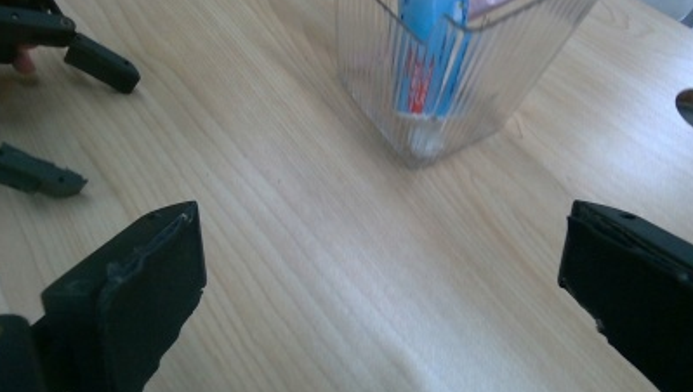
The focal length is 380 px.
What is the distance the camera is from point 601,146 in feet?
0.826

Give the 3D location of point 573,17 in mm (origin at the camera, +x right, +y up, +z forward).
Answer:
(116, 91, 189)

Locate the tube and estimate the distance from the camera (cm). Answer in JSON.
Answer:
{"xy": [424, 43], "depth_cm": 17.5}

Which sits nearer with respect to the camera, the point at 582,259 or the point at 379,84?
the point at 582,259

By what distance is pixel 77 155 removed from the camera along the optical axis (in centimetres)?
23.3

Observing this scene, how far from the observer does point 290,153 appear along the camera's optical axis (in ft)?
0.785

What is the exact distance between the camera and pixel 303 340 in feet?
0.608

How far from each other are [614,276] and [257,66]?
0.846 feet

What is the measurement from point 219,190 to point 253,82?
0.292ft

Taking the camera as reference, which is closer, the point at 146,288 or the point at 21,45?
the point at 146,288

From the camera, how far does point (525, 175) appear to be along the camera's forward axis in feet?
0.780

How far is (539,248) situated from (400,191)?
0.085 meters

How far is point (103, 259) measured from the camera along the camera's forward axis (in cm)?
6.3

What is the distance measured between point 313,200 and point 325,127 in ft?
0.181

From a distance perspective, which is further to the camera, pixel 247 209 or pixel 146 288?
pixel 247 209

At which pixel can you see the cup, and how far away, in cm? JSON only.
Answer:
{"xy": [467, 80], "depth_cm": 18.0}

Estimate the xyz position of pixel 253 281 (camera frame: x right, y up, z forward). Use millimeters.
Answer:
(-49, -45, 198)

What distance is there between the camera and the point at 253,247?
0.208 meters

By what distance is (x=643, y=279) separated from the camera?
0.069 metres
